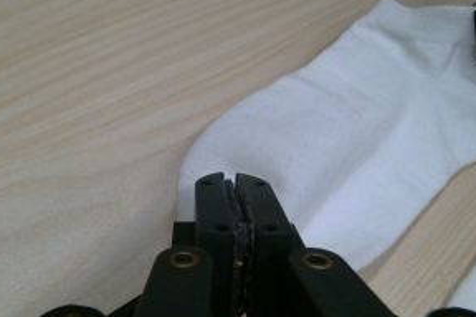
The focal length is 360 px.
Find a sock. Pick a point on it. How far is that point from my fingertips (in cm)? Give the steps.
Where the fingertips would meet: at (230, 210), depth: about 11.4 cm
Sock: at (361, 131), depth: about 15.3 cm
Ahead = object depth - fingertip depth = 15.3 - 11.4 = 3.9 cm
Right of the fingertips: about 5.9 cm
Down from the fingertips: about -3.1 cm
Distance = sqrt(ahead^2 + right^2 + down^2) = sqrt(3.9^2 + 5.9^2 + (-3.1)^2) = 7.7 cm
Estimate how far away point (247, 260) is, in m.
0.079
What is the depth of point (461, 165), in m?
0.163
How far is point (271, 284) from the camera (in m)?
0.076
